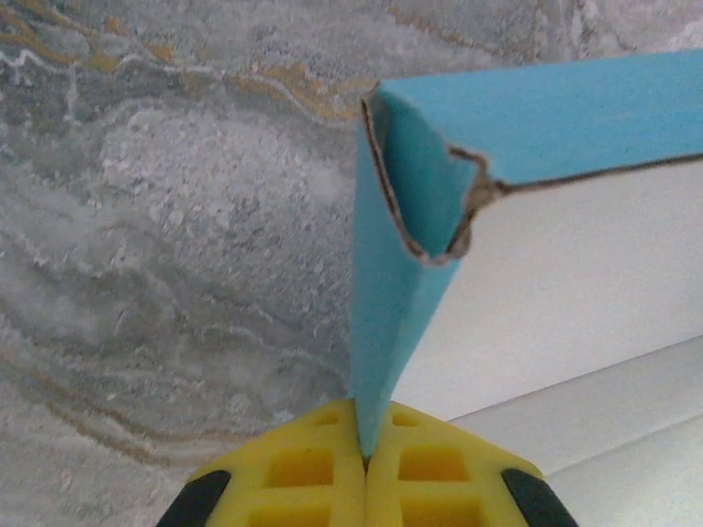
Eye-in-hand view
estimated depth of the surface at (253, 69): 0.132m
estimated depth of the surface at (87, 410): 0.112m
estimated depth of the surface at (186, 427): 0.123m
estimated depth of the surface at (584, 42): 0.205m
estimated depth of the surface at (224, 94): 0.128m
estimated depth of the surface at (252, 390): 0.132m
